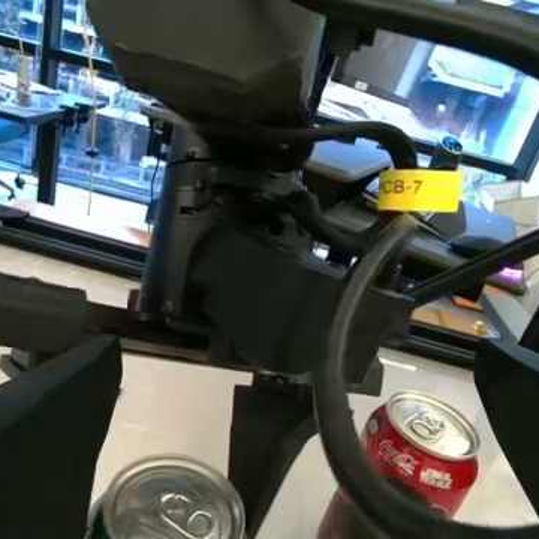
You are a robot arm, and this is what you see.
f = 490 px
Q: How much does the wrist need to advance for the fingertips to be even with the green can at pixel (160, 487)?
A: 4.9 cm
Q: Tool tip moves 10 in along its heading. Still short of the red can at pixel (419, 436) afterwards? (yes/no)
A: no
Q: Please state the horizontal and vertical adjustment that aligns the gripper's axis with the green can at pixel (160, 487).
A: 4.0 cm to the left, then 8.4 cm down
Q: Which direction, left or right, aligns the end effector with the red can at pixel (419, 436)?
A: right
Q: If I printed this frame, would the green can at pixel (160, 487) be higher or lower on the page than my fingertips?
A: lower
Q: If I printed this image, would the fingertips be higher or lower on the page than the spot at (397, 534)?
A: higher
